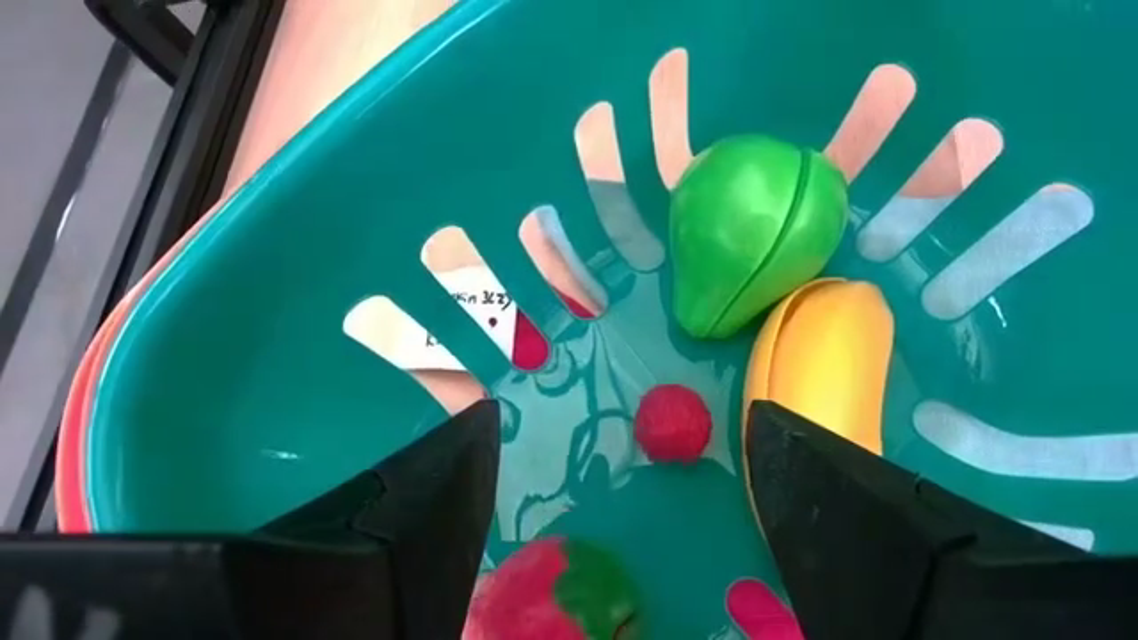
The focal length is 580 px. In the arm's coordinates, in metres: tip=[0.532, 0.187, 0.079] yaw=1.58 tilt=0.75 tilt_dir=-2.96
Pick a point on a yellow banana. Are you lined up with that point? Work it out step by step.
Yellow banana: at (824, 384)
Spot straight below the gripper: (648, 478)
Error right in the picture ≈ 0.047 m
Error up in the picture ≈ 0.019 m
Picture right, in the arm's axes = (cos(yaw), sin(yaw)) = (cos(1.58), sin(1.58)) = (-0.009, 1.000)
Picture up, in the arm's axes = (-sin(yaw), cos(yaw)) = (-1.000, -0.009)
Move = error right * picture right + error up * picture up = 0.047 * (-0.009, 1.000) + 0.019 * (-1.000, -0.009) = (-0.019, 0.047) m
Goal = tip + move = (0.532, 0.187) + (-0.019, 0.047) = (0.513, 0.234) m
Length of the move = sqrt((-0.019)^2 + 0.047^2) = 0.051 m
Lined up (within 0.02 m)? 0.051 >= 0.02, so no
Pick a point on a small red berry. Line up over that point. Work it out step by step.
Small red berry: at (671, 424)
Spot straight below the gripper: (648, 478)
Error right in the picture ≈ 0.008 m
Error up in the picture ≈ 0.015 m
Picture right, in the arm's axes = (cos(yaw), sin(yaw)) = (cos(1.58), sin(1.58)) = (-0.009, 1.000)
Picture up, in the arm's axes = (-sin(yaw), cos(yaw)) = (-1.000, -0.009)
Move = error right * picture right + error up * picture up = 0.008 * (-0.009, 1.000) + 0.015 * (-1.000, -0.009) = (-0.015, 0.008) m
Goal = tip + move = (0.532, 0.187) + (-0.015, 0.008) = (0.517, 0.195) m
Length of the move = sqrt((-0.015)^2 + 0.008^2) = 0.017 m
Lined up before the move (within 0.02 m)? 0.017 < 0.02, so yes
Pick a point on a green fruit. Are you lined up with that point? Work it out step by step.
Green fruit: at (754, 212)
Spot straight below the gripper: (648, 478)
Error right in the picture ≈ 0.035 m
Error up in the picture ≈ 0.064 m
Picture right, in the arm's axes = (cos(yaw), sin(yaw)) = (cos(1.58), sin(1.58)) = (-0.009, 1.000)
Picture up, in the arm's axes = (-sin(yaw), cos(yaw)) = (-1.000, -0.009)
Move = error right * picture right + error up * picture up = 0.035 * (-0.009, 1.000) + 0.064 * (-1.000, -0.009) = (-0.064, 0.034) m
Goal = tip + move = (0.532, 0.187) + (-0.064, 0.034) = (0.468, 0.221) m
Length of the move = sqrt((-0.064)^2 + 0.034^2) = 0.072 m
Lined up (within 0.02 m)? 0.072 >= 0.02, so no
